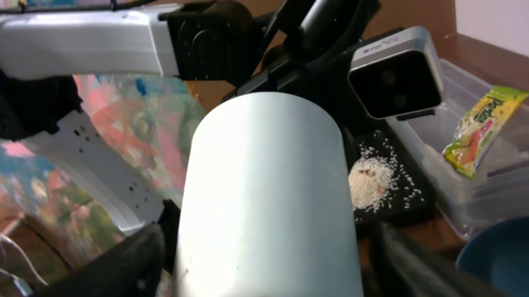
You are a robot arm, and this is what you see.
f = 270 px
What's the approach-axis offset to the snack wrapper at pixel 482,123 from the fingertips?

About 281 millimeters

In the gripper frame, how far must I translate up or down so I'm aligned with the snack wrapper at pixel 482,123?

Down by 52 millimeters

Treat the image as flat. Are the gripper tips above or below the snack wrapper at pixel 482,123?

Below

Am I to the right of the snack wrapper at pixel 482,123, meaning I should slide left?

No

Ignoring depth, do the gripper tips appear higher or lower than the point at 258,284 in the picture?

Higher

